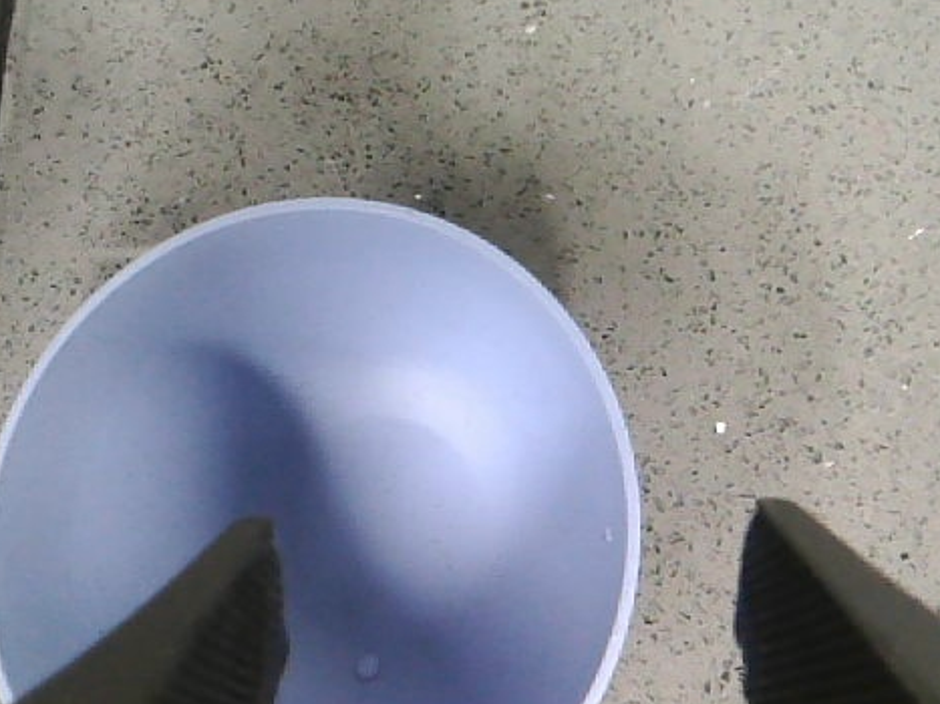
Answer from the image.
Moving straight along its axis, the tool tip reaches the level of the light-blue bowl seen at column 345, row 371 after 6.8 in.
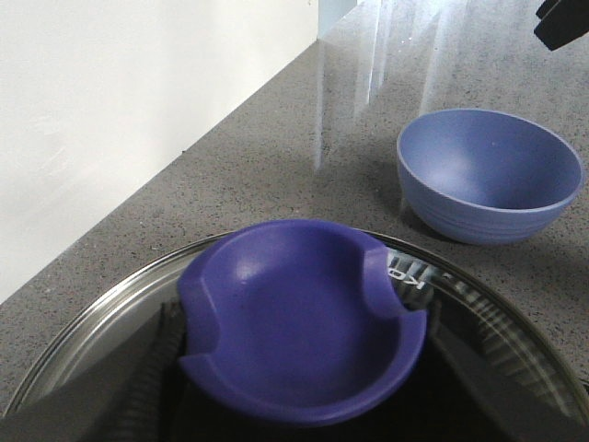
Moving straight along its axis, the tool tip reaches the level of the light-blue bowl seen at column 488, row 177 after 12.9 in.
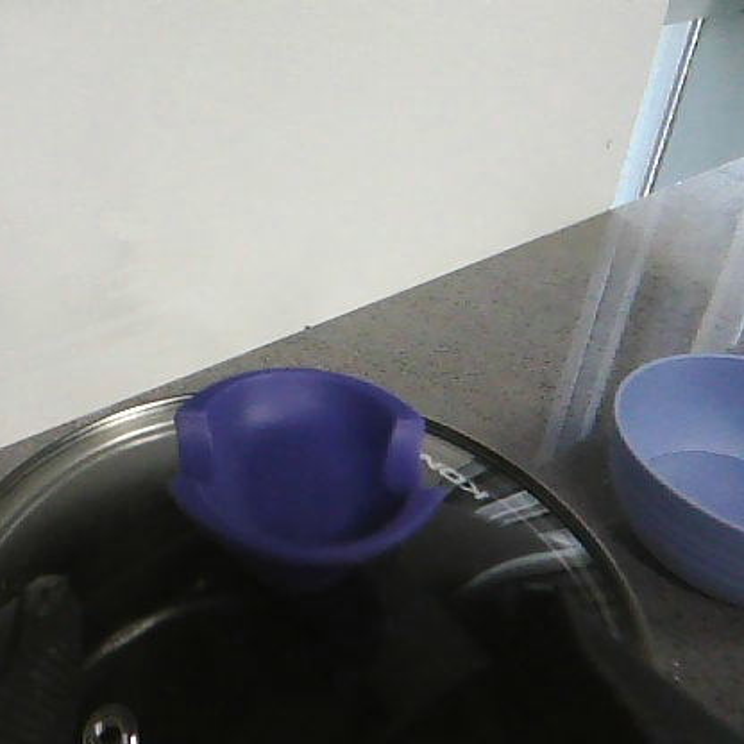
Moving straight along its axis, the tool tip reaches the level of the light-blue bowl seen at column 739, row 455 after 13.6 in.
